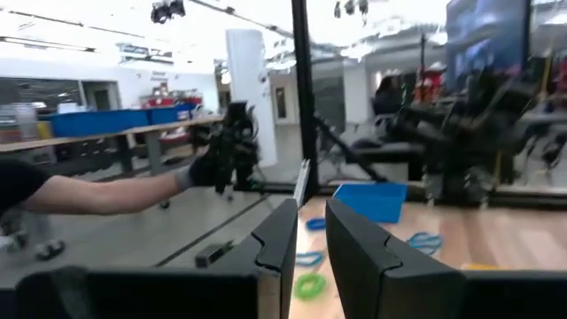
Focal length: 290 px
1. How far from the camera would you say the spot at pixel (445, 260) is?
18.3in, roughly.
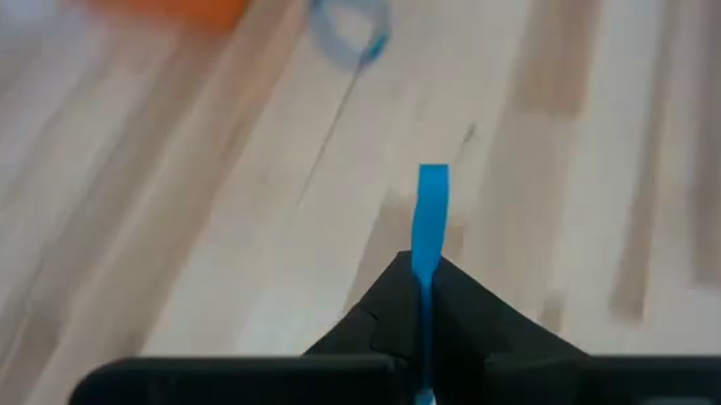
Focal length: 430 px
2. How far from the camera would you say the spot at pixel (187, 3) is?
9.7in, roughly.
